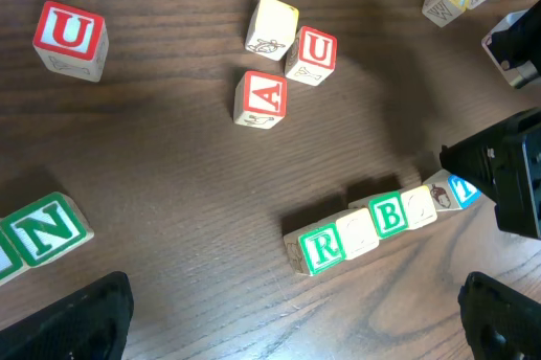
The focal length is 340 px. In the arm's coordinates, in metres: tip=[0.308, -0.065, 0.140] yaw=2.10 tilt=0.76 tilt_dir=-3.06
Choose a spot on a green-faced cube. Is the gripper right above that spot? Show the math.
Green-faced cube: pixel (45, 229)
Spot straight below the gripper: (206, 264)
Error right in the image ~ -0.087 m
Error up in the image ~ 0.020 m
Image right, in the arm's axes = (cos(yaw), sin(yaw)) = (cos(2.10), sin(2.10)) = (-0.505, 0.863)
Image up, in the arm's axes = (-sin(yaw), cos(yaw)) = (-0.863, -0.505)
Move = error right * image right + error up * image up = -0.087 * (-0.505, 0.863) + 0.020 * (-0.863, -0.505) = (0.027, -0.085) m
New position = tip + move = (0.308, -0.065) + (0.027, -0.085) = (0.335, -0.150) m
Length of the move = sqrt(0.027**2 + (-0.085)**2) = 0.089 m
Lined up (within 0.02 m)? 0.089 >= 0.02, so no
